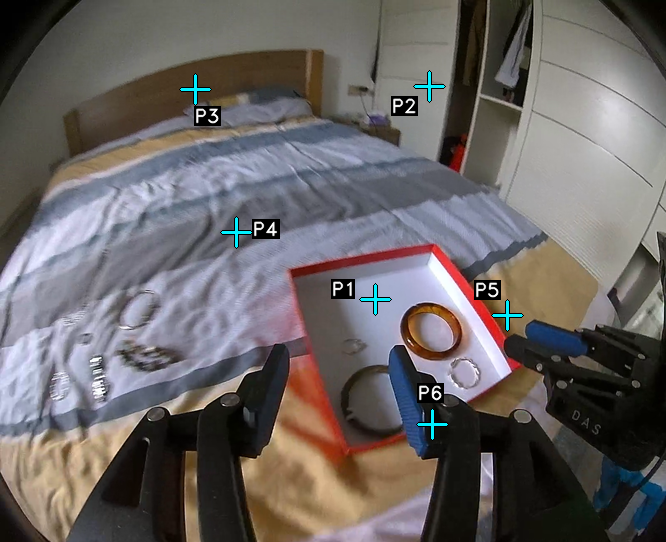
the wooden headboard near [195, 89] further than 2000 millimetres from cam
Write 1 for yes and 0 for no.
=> 0
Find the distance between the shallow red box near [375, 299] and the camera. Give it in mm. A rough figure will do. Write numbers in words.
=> Three hundred fifteen millimetres
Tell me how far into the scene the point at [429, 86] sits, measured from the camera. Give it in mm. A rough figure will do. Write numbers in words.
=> One thousand two hundred fifty-six millimetres
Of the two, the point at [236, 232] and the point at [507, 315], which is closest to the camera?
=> The point at [507, 315]
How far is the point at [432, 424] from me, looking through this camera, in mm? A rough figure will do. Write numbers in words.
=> Sixty-two millimetres
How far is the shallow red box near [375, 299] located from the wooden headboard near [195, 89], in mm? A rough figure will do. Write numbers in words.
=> One thousand seven hundred seven millimetres
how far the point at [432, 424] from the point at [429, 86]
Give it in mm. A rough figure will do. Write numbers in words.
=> One thousand eight hundred ten millimetres
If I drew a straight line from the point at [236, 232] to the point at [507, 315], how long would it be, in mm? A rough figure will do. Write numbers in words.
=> Four hundred thirty-six millimetres
